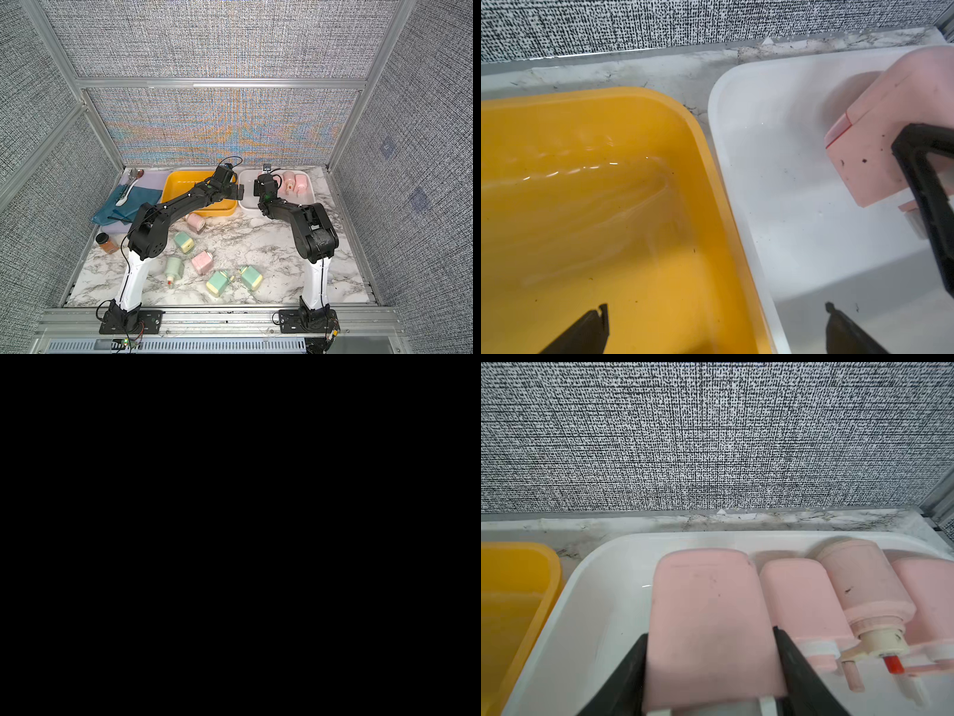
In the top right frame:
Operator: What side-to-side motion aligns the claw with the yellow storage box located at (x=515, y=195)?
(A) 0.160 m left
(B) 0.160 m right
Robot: A
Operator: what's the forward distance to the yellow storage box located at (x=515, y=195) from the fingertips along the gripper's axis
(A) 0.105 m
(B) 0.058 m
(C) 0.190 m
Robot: A
